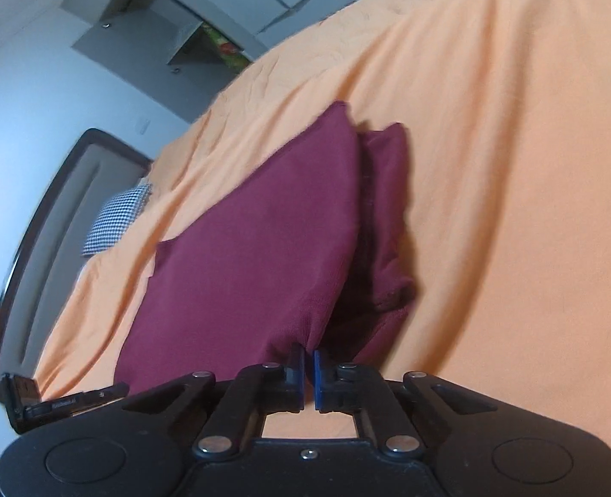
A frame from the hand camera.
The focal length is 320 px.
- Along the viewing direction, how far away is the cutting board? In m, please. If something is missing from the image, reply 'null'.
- null
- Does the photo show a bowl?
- no
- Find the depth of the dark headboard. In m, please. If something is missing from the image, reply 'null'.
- approx. 1.43 m
